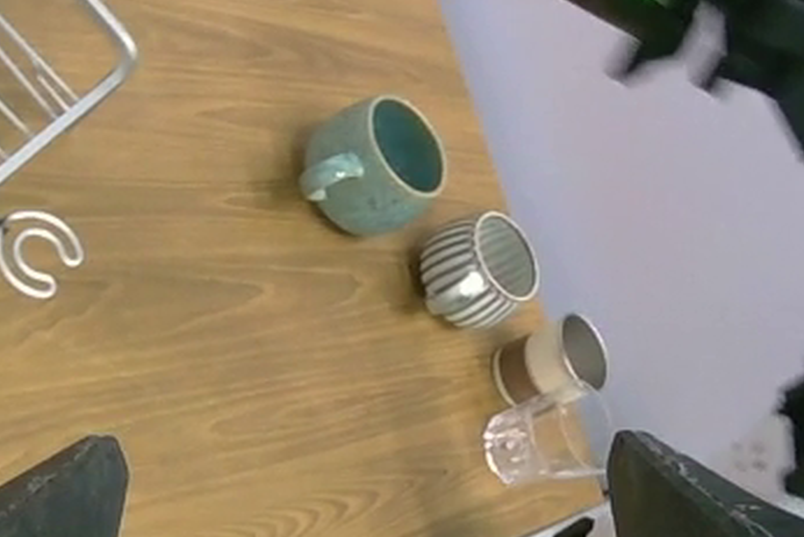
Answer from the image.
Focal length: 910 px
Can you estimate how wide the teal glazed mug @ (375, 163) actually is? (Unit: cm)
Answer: Approximately 12.3 centimeters
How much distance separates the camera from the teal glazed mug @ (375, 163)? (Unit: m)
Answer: Approximately 0.700 meters
